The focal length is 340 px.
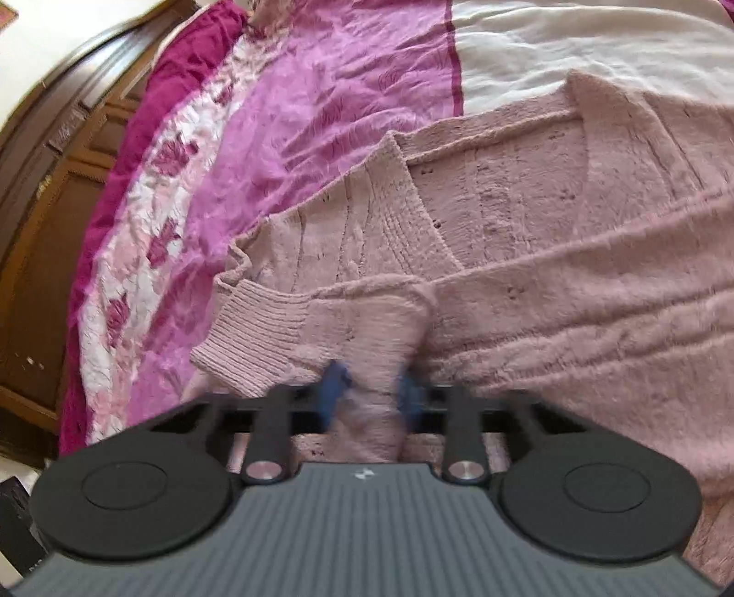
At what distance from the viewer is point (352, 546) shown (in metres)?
0.039

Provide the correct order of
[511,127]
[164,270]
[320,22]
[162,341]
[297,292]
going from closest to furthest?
[511,127], [297,292], [162,341], [164,270], [320,22]

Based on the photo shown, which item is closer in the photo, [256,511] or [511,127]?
[256,511]

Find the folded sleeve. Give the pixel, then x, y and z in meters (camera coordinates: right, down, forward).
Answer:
[367, 340], at (0.001, 0.025, 0.159)

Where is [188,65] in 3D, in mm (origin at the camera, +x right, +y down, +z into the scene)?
(-510, -635, 733)

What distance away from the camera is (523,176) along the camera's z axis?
176mm

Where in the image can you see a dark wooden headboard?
(51, 193)

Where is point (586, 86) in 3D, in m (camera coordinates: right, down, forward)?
(0.136, -0.123, 0.150)

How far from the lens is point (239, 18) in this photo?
830 mm

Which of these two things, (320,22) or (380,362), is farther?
(320,22)

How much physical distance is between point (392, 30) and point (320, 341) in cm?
40.3

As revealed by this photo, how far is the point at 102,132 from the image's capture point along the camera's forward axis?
0.813m

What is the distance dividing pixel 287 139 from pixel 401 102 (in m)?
0.153

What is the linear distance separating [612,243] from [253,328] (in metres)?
0.221

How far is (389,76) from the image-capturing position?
0.306 meters

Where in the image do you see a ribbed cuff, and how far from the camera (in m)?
(257, 340), 0.222 m

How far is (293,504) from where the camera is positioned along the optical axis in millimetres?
47

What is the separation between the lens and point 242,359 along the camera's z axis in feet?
0.708

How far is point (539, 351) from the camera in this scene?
0.130m

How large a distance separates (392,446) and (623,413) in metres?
0.099
